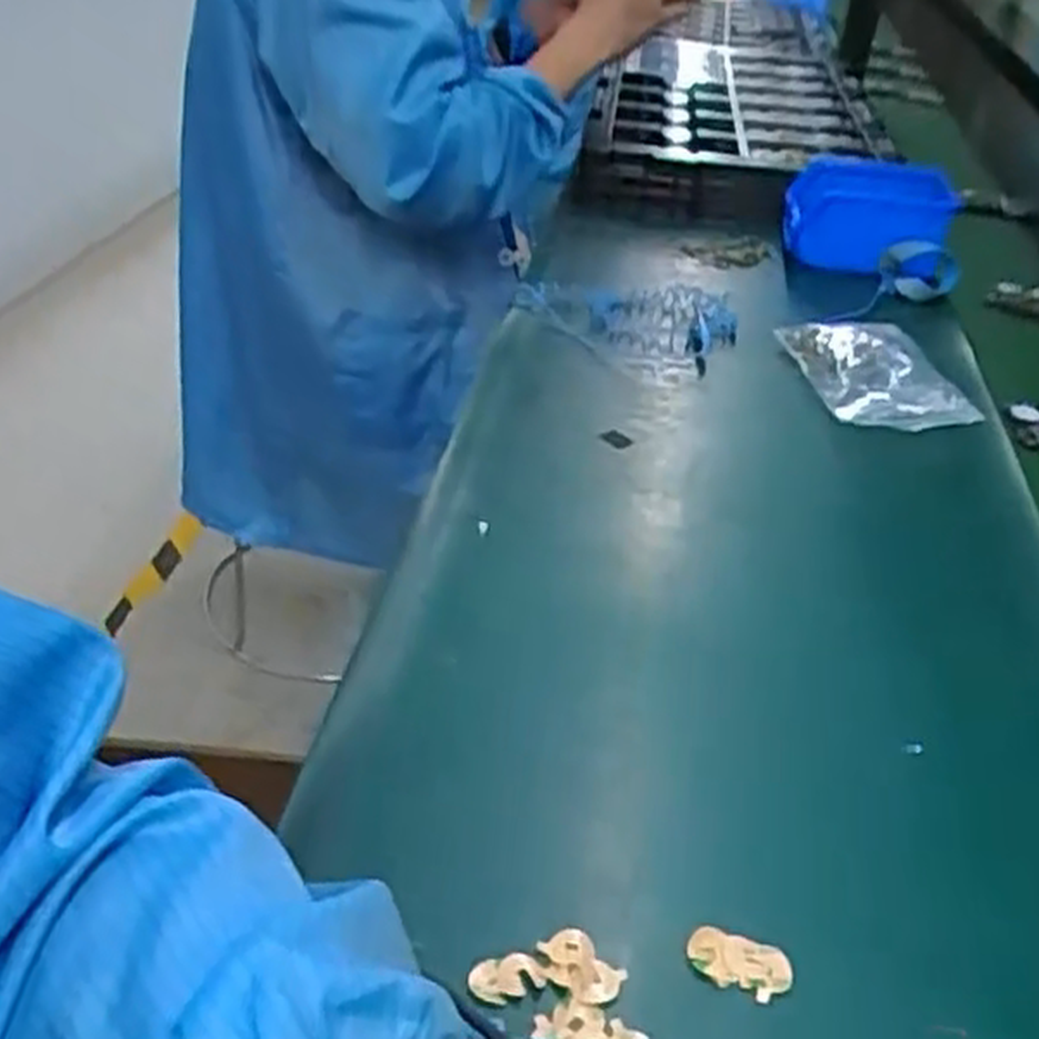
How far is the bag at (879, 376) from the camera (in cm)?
77.9
